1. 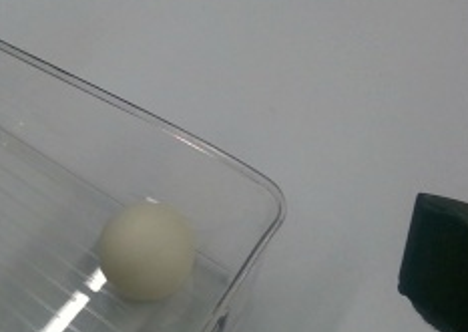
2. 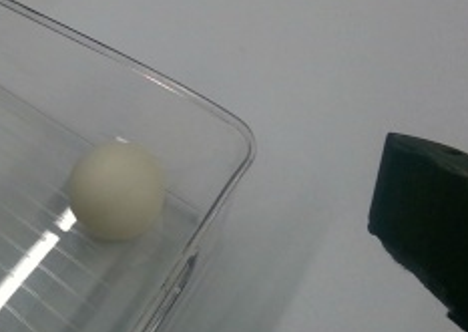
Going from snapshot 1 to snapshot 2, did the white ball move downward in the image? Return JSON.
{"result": "no"}
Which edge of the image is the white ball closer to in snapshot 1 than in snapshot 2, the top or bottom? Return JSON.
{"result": "bottom"}
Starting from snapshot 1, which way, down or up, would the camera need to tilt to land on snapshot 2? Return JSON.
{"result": "down"}
